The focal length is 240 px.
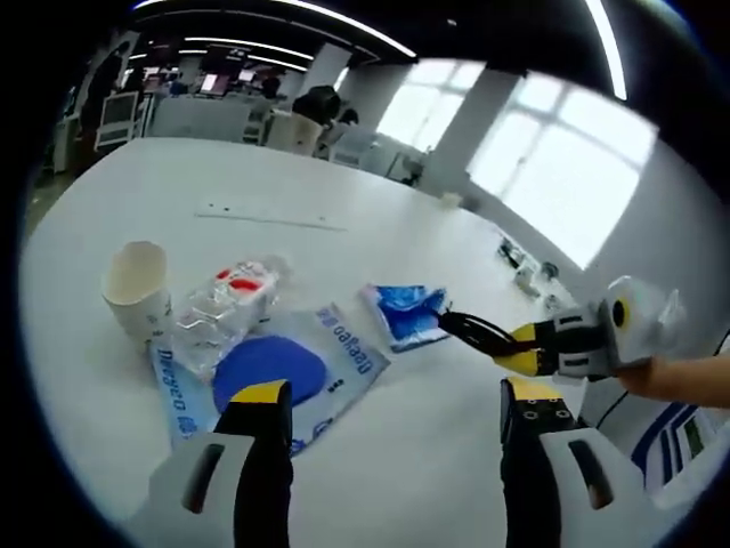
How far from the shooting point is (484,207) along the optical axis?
95.19 inches

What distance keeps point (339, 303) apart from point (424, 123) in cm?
372.1

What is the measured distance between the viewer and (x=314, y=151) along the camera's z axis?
254.0cm

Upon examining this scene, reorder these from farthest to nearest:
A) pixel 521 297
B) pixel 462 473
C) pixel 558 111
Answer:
pixel 558 111 > pixel 521 297 > pixel 462 473

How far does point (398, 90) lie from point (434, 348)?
472.9 cm

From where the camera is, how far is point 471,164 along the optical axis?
2.52 m

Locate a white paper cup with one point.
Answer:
(136, 288)

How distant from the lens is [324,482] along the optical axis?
136 mm

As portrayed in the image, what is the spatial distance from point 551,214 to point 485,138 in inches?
47.44

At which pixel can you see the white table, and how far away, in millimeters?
[434,457], 192 millimeters

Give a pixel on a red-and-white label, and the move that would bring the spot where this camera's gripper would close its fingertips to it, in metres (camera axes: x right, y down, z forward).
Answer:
[242,284], offset (-0.123, -0.047, 0.058)

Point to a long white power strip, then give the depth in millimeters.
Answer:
[267, 214], 398 millimeters

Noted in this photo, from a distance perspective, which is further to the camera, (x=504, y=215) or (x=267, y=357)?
(x=504, y=215)

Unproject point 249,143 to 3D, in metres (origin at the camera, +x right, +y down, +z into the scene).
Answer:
(-1.654, -1.625, 2.192)

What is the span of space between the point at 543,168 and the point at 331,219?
7.758 ft

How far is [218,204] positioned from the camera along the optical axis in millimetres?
346

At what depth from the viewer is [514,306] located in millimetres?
592

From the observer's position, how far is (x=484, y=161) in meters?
2.39

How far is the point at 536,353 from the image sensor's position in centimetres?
19.6

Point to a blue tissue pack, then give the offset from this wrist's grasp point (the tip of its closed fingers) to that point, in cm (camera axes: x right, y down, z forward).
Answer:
(403, 313), offset (2.2, -0.7, 19.6)

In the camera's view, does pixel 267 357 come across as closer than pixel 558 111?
Yes

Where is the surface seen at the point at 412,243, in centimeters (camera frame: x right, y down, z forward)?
(5.8, -8.9, 58.6)
